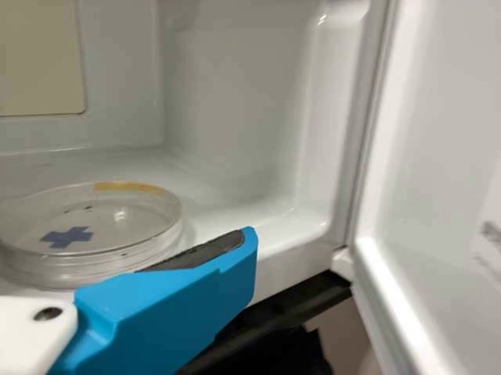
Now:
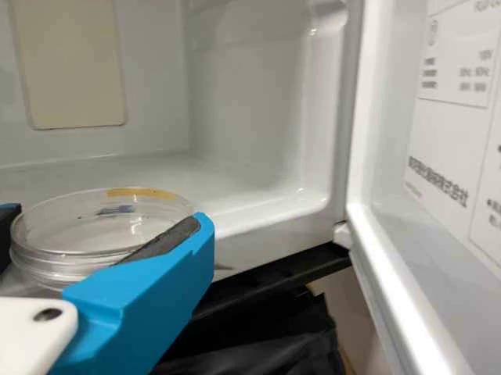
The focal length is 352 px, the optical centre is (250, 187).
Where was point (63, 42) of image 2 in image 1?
[8, 12]
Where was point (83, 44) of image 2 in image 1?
[34, 14]
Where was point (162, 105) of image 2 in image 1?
[131, 93]
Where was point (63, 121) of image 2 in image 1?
[8, 108]
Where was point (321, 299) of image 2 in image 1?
[315, 337]
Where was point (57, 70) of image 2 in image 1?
[1, 46]
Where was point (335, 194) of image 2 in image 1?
[337, 217]
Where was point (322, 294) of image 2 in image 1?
[316, 330]
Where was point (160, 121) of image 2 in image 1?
[127, 112]
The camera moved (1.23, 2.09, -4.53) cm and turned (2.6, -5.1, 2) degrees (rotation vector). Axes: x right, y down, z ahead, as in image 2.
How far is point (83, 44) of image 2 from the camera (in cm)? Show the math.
In image 1: (34, 14)
Lens distortion: small
Without the rotation = (34, 14) rotated by (-2.6, 5.1, -2) degrees = (74, 48)
Disparity in x = 74 - 83 = -9 px, too small to triangulate
Depth by eye ≈ 34.2 cm
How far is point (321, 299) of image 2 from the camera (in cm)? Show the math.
In image 1: (315, 337)
Lens distortion: small
Without the rotation = (315, 337) rotated by (-2.6, 5.1, -2) degrees = (356, 357)
Disparity in y = 357 - 299 = 58 px
Pixels from centre = 357 - 187 = 170 px
Depth = (focal length * move down - pixels from centre * move ahead) / disparity = (352 * 2.09 - 170 * (-4.53)) / 58 = (735.68 - (-770.1)) / 58 = 1505.78 / 58 = 26.0 cm
